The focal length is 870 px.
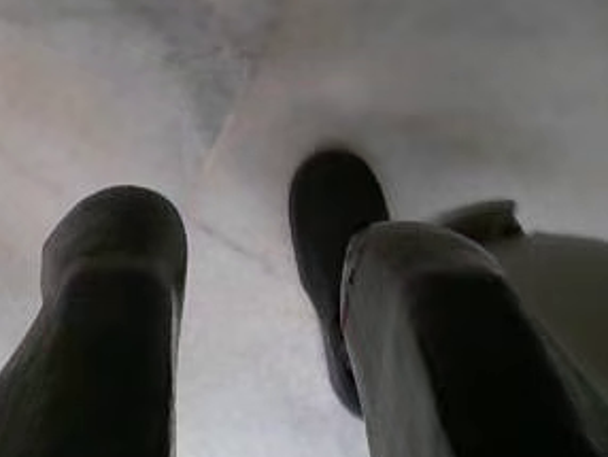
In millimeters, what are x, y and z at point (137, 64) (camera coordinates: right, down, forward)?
(-117, -115, 592)

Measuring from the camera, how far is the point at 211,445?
64.2cm

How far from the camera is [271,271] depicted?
24.64 inches

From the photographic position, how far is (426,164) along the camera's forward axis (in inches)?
24.50

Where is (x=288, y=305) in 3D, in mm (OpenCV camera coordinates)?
(-13, 54, 631)

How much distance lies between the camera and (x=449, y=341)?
0.073m

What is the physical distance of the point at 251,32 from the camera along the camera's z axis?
1.952 ft

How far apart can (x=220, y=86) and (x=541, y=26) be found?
0.736 ft

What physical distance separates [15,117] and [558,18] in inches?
15.10

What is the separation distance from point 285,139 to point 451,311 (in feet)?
1.770

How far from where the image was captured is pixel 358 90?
0.609 meters

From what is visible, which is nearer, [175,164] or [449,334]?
[449,334]

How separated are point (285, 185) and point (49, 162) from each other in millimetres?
169

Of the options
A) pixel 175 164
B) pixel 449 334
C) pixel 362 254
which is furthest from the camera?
pixel 175 164

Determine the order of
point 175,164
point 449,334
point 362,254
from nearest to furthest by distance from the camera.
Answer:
point 449,334 → point 362,254 → point 175,164

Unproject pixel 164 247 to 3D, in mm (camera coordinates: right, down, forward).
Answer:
(-14, 2, 88)

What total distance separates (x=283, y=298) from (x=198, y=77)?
0.553 feet

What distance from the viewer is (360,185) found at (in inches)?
23.75

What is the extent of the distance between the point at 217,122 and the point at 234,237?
0.083 meters

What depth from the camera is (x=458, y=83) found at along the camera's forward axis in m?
0.614

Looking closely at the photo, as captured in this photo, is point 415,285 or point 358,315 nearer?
point 415,285

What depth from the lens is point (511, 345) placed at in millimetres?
73

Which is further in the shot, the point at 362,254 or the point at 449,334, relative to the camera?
the point at 362,254
